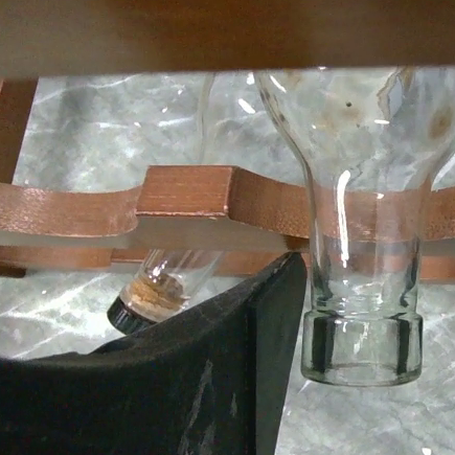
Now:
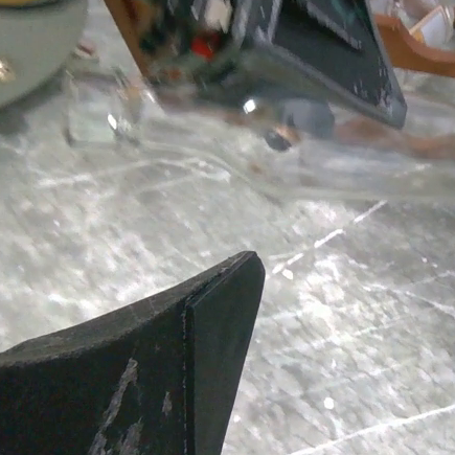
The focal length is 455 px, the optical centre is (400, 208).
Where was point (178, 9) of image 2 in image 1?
moved
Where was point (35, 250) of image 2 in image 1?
out of view
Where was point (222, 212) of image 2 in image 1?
hidden
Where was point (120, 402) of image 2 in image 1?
on the gripper
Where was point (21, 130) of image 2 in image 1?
out of view
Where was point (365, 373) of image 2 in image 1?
out of view
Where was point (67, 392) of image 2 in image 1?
on the gripper
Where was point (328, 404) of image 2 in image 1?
out of view
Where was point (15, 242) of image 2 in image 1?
out of view
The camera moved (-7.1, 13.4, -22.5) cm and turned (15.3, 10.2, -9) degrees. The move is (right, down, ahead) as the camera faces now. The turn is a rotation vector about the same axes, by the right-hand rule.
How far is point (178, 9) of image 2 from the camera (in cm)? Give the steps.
Match in image 1: it moved, so can't triangulate
Depth ≈ 14.6 cm
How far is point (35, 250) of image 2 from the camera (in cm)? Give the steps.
Match in image 1: out of view, so can't triangulate
Depth ≈ 38.0 cm
